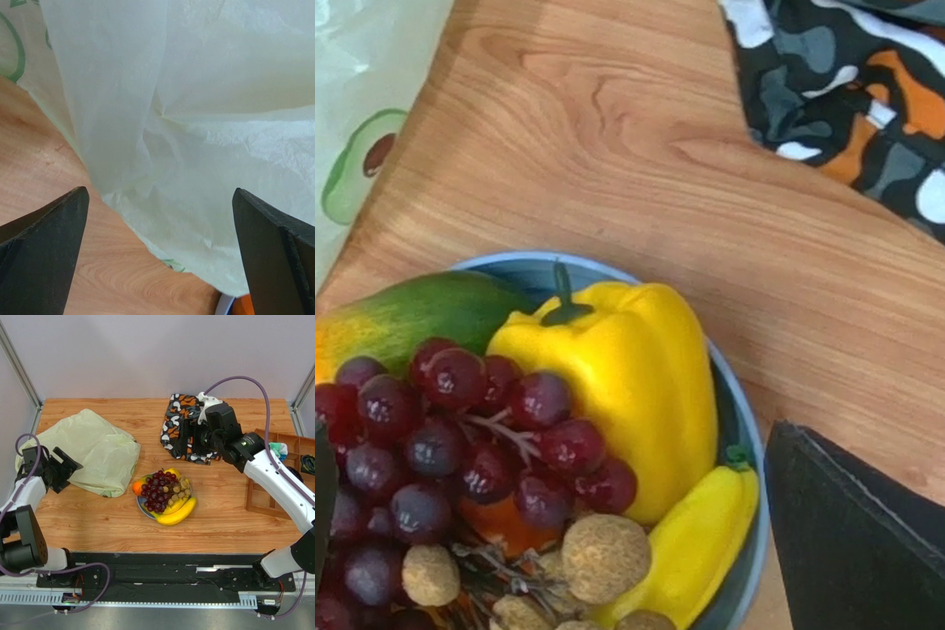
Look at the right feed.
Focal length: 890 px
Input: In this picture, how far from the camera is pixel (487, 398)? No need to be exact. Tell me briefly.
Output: Pixel (487, 398) sits about 29 centimeters away.
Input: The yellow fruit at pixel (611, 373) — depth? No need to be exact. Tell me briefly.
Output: Maybe 30 centimeters.
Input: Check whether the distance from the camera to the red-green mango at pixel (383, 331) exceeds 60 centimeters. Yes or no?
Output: no
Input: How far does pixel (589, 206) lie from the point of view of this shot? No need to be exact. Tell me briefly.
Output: 40 centimeters, roughly.
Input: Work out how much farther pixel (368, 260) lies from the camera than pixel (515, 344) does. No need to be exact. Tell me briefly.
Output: Approximately 10 centimeters.
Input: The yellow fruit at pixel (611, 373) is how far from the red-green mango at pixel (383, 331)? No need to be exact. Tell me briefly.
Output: ~10 centimeters
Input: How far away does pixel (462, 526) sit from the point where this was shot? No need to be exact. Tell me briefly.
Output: Estimated at 29 centimeters.
